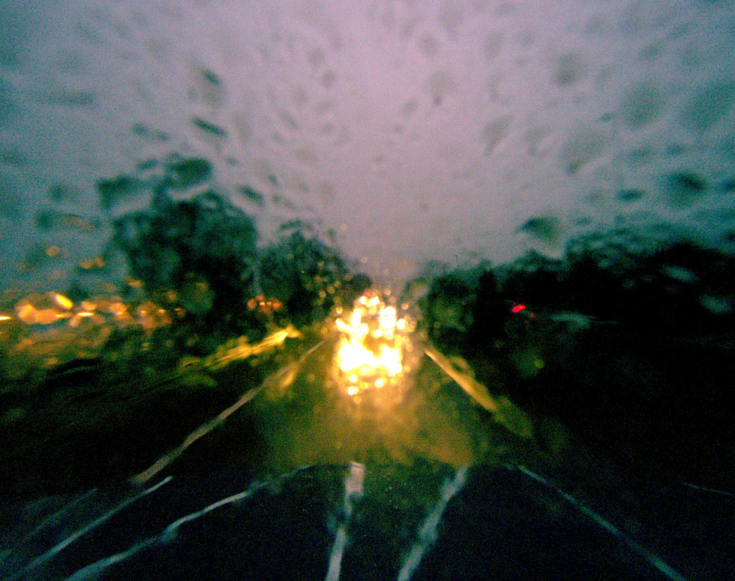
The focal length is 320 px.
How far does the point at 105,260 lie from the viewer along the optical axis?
986 cm

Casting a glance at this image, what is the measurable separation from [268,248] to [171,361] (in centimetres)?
971

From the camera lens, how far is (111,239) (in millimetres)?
9960

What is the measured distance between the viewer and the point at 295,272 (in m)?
21.3

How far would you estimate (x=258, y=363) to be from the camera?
8.19 metres

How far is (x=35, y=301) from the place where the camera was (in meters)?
34.7

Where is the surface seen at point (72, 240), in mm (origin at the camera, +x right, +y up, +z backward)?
(-15357, 2587, -16169)

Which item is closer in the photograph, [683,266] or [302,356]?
[302,356]

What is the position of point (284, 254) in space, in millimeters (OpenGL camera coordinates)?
(-5871, 2434, -21979)

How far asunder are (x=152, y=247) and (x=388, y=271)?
116 ft

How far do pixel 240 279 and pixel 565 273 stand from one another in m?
79.2

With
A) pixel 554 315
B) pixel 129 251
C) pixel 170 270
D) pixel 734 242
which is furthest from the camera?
pixel 554 315

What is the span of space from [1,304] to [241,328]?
101ft

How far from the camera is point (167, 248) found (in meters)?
8.98

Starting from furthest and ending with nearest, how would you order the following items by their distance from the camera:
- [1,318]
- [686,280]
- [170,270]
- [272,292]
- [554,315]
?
1. [1,318]
2. [554,315]
3. [272,292]
4. [686,280]
5. [170,270]

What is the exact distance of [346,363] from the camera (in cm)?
866

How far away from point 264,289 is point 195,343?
11.6 meters

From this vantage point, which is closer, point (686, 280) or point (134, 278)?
point (134, 278)

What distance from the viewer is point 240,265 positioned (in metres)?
9.14

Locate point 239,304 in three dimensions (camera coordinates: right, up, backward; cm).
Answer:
(-377, -41, -916)

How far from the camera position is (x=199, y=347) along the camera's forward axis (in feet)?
35.5

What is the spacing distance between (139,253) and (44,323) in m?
41.1

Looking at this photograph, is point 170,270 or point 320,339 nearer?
point 170,270
